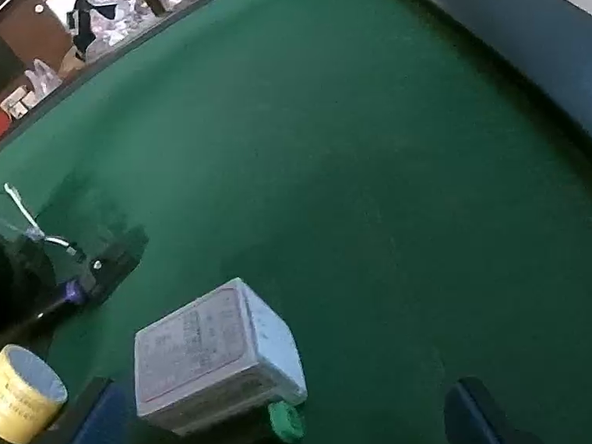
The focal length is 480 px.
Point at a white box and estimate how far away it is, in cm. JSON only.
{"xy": [219, 358], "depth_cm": 14.1}
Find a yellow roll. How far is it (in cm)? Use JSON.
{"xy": [19, 393], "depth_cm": 18.7}
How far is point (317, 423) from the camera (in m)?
0.151
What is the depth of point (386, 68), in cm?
24.9
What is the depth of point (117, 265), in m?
0.250
